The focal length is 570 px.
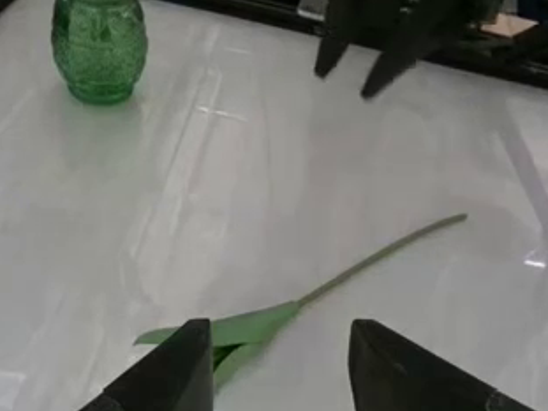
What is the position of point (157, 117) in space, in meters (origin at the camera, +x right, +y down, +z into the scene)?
(-0.096, -0.071, 0.467)

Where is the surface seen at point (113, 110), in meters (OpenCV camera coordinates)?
(-0.131, -0.077, 0.461)

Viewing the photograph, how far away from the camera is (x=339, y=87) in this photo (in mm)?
558

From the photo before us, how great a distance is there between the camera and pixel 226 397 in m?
0.296

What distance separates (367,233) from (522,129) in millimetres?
242

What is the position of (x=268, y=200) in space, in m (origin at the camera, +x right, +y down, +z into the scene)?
(-0.005, -0.003, 0.418)

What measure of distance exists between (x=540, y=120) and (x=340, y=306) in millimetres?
344

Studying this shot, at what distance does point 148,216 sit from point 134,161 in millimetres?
58

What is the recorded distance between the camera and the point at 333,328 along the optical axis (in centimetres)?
34.5

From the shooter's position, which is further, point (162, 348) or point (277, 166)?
point (277, 166)

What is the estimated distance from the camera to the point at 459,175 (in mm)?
489

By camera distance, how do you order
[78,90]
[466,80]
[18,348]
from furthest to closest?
[466,80] → [78,90] → [18,348]

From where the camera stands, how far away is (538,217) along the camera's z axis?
46.8 centimetres

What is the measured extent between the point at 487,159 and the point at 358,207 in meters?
0.151

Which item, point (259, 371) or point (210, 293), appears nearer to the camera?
point (259, 371)

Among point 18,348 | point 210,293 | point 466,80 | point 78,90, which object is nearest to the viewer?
point 18,348

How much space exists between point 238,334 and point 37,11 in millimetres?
418

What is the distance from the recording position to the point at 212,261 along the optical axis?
36.4 cm

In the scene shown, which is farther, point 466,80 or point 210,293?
point 466,80

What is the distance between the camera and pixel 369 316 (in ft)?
1.173

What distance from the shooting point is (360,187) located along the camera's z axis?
17.77 inches

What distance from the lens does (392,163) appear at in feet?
1.587

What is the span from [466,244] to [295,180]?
0.133m
